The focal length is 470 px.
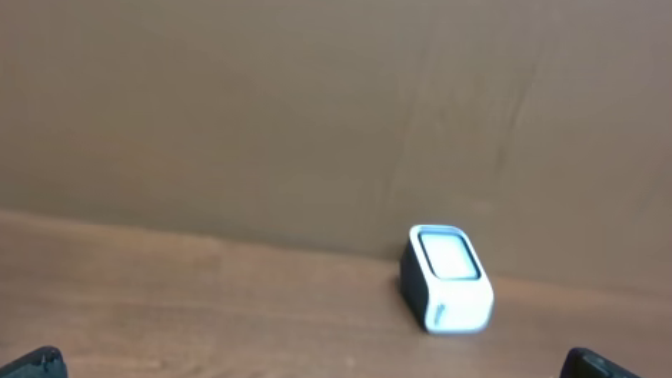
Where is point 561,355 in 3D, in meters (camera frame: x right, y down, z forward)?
(0.282, 0.210, 0.591)

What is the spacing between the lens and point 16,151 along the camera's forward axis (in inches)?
25.16

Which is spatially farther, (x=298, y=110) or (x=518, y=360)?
(x=298, y=110)

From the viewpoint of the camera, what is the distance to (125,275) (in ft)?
1.838

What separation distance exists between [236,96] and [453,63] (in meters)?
0.292

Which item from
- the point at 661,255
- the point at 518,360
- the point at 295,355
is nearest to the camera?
the point at 295,355

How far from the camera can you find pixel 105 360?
435mm

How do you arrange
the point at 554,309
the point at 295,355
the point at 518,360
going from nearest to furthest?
the point at 295,355 → the point at 518,360 → the point at 554,309

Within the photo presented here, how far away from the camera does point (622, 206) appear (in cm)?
72.5

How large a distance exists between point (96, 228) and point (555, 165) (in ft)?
2.195

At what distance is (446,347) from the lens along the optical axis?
0.562 m

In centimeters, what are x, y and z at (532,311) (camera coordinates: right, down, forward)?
(27.9, 17.5, 67.3)

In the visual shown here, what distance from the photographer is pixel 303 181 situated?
2.230ft

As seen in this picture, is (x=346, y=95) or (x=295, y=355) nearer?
(x=295, y=355)

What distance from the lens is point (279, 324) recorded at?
53.8cm

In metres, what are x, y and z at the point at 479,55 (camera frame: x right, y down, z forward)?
(0.186, -0.173, 0.625)

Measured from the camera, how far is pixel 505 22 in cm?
61.1

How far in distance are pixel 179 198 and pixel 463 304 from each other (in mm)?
423

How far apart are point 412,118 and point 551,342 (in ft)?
1.139

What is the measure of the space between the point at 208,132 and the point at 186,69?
8.8cm

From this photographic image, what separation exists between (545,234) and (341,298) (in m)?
0.348

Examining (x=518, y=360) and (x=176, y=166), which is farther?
(x=176, y=166)

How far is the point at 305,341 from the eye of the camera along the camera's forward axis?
1.711ft
